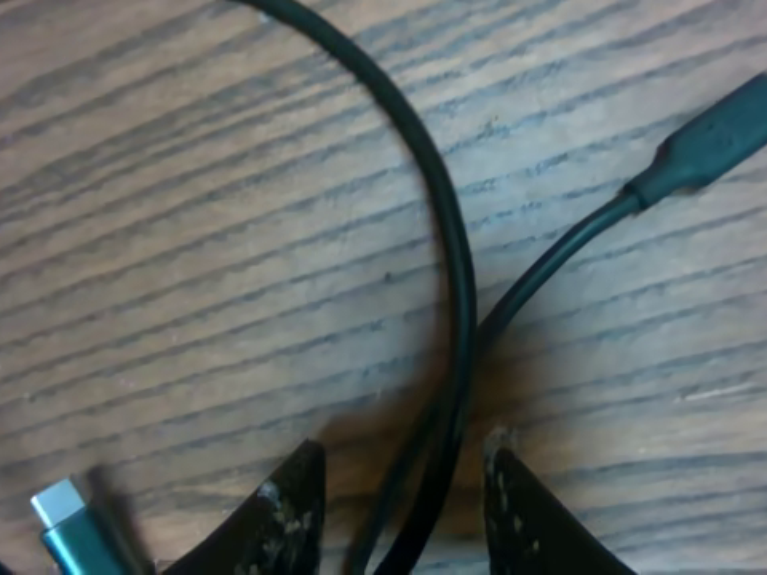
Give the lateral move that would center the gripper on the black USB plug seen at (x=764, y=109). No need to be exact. Right 7 cm
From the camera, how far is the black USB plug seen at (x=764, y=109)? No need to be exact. 10 cm
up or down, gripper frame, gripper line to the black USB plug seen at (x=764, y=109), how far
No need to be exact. Up 6 cm
